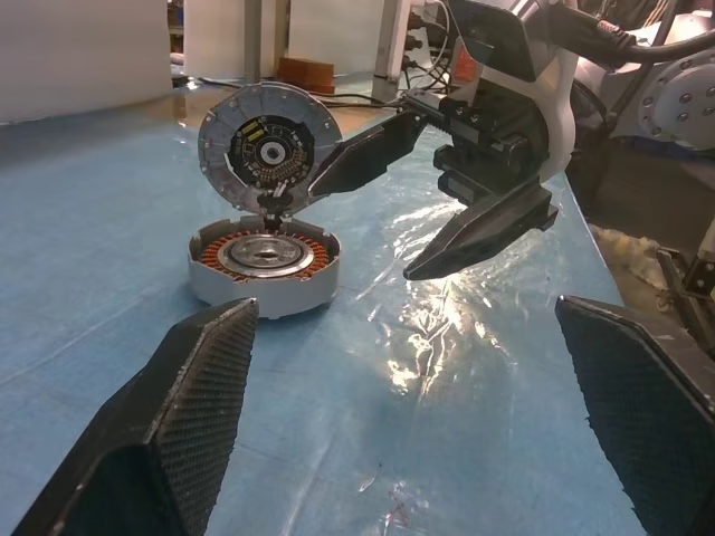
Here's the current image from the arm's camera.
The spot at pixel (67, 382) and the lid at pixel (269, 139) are 18 cm apart.
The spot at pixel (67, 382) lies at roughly 20 cm from the camera.
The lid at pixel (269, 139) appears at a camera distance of 28 cm.
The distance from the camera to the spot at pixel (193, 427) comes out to 7 cm.
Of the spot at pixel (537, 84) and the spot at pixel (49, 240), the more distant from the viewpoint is the spot at pixel (49, 240).
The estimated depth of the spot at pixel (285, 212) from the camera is 30 cm.
